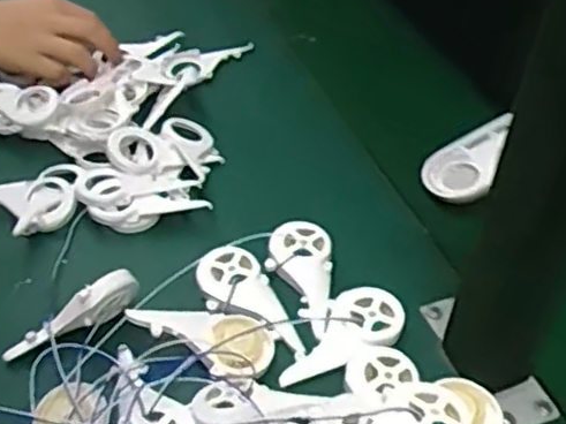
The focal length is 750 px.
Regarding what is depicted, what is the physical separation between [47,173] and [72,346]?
7.20 inches

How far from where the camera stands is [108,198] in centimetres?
57.2

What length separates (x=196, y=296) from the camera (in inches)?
20.24

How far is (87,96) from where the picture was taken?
2.120 ft

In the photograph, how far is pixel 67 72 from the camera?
2.316 ft

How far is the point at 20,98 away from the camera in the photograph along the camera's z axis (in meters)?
0.646

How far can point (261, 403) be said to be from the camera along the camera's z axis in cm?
44.0

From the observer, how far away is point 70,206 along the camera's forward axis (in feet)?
1.881

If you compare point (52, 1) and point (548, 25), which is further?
point (52, 1)

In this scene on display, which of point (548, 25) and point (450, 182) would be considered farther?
point (450, 182)

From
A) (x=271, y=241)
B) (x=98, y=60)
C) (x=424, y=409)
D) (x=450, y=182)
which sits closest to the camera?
(x=424, y=409)

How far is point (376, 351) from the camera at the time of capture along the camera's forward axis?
481mm

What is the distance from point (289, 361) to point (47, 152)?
30.3 centimetres

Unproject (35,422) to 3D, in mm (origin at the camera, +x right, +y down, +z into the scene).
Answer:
(-140, 119, 419)

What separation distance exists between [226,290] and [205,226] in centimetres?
7.4

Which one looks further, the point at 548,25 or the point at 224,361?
the point at 224,361

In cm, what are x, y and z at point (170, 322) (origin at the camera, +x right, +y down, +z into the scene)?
(-7.3, 7.1, 48.1)

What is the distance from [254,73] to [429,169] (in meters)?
0.204

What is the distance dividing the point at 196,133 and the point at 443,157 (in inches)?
8.09

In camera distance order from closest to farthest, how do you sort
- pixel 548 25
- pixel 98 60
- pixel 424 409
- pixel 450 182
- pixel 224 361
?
pixel 548 25 < pixel 424 409 < pixel 224 361 < pixel 450 182 < pixel 98 60

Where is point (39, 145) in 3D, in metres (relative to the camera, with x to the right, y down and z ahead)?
(-0.216, -0.059, 0.655)

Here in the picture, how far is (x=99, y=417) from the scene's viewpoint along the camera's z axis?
1.396 ft

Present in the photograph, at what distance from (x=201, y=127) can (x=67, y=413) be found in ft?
0.958
